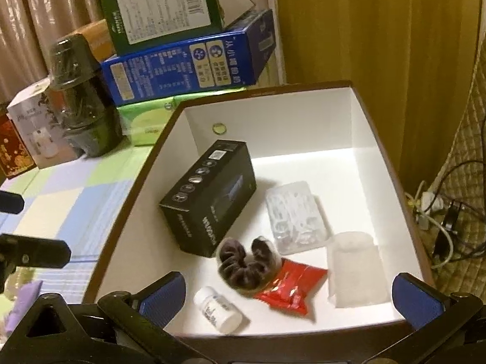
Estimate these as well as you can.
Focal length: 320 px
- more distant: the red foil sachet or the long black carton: the long black carton
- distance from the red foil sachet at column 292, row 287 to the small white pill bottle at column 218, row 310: 7.3 cm
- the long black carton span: 14.5 cm
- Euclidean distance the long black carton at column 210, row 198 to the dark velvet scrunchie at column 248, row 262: 8.1 cm
